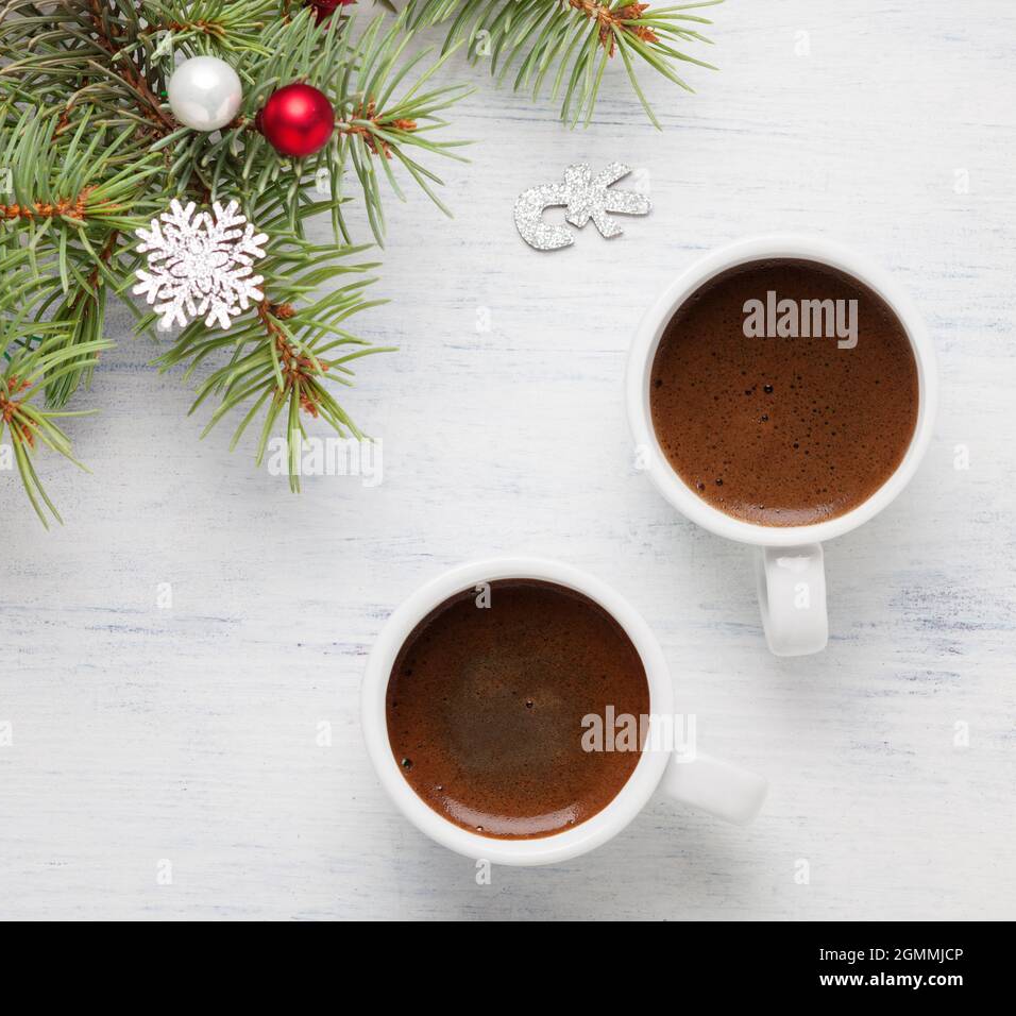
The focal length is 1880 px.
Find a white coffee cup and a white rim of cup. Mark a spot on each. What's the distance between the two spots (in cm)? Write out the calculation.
White coffee cup: at (780, 542), depth ≈ 44.8 cm
White rim of cup: at (434, 817), depth ≈ 44.4 cm
Gap across the image ≈ 10.5 cm
Depth gap = 44.8 - 44.4 = 0.4 cm
Distance = √(gap across the image² + depth gap²) = √(10.5² + 0.4²) = 10.5 cm
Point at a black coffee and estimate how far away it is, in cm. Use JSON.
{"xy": [784, 393], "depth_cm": 45.7}
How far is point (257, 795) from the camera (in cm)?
48.5
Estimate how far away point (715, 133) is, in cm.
48.0
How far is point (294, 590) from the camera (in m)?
0.485
